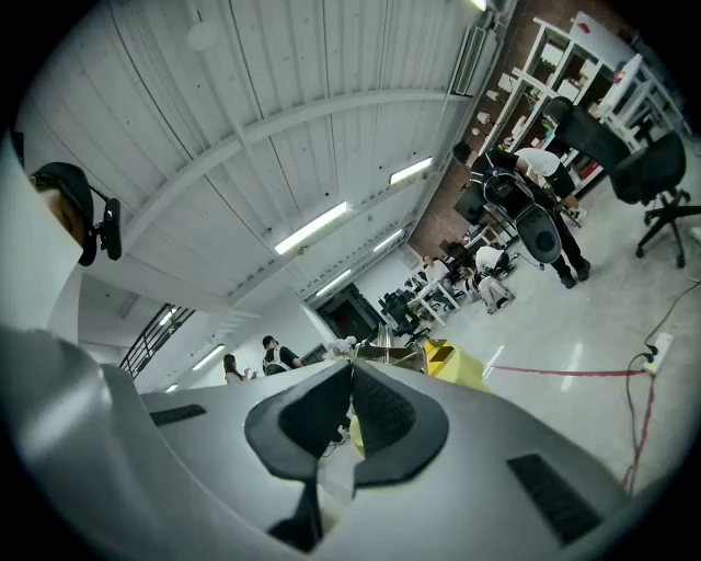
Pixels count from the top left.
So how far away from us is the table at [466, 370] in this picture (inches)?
Approximately 18.7in.
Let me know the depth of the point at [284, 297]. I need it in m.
4.079m or so.
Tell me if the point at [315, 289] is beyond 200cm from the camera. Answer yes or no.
Yes
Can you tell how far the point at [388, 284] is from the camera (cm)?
Roughly 514.5cm from the viewpoint.
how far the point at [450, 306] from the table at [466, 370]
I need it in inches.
Somewhere around 130.1in.
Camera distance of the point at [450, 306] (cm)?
The depth is 327.8cm.
